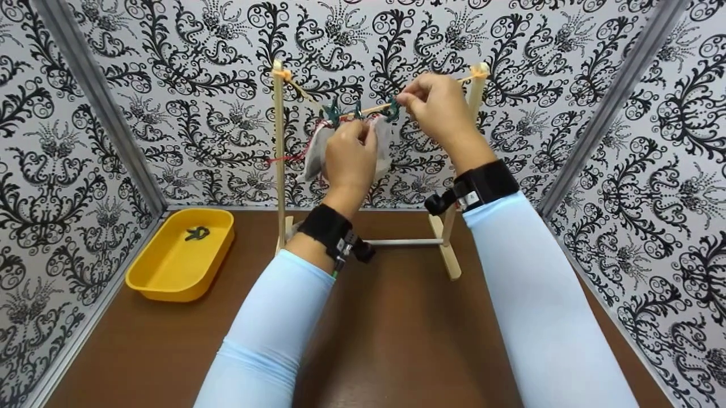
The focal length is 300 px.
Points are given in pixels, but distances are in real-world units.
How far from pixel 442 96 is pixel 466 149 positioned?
0.091 metres

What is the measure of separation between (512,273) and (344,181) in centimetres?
26.5

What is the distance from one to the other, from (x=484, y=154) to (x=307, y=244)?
0.281 m

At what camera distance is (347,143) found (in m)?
0.453

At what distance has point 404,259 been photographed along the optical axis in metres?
0.753

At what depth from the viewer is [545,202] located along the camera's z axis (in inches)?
36.94

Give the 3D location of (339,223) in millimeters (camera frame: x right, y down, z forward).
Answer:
(-31, 32, 431)

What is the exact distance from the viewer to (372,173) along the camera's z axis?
1.611 feet

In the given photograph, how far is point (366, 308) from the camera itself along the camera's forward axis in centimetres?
65.1

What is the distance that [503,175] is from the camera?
40.8 centimetres

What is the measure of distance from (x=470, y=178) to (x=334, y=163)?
210 millimetres

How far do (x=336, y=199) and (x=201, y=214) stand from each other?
52.9 centimetres

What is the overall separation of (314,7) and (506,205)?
49.0 cm

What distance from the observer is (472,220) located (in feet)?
1.342

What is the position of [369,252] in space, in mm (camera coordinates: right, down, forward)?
(13, 82, 475)

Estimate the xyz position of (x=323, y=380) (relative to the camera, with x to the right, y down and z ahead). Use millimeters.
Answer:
(-70, 331, 547)

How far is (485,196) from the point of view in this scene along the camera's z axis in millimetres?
396

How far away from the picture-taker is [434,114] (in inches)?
17.48
